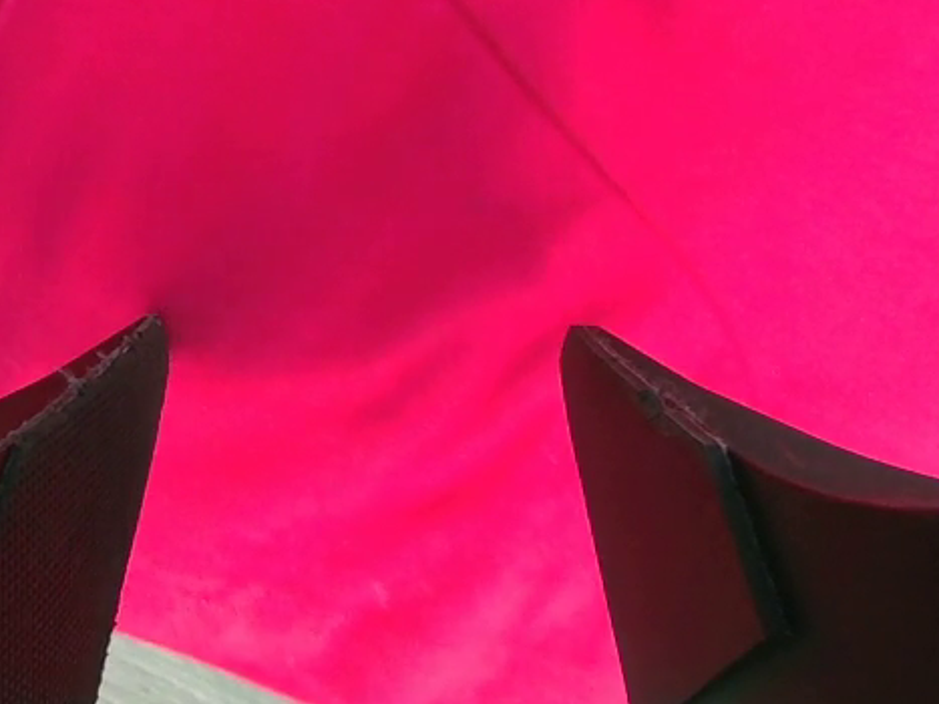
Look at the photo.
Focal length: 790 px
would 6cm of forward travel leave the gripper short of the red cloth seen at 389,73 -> no
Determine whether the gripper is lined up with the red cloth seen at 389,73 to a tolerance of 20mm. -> no
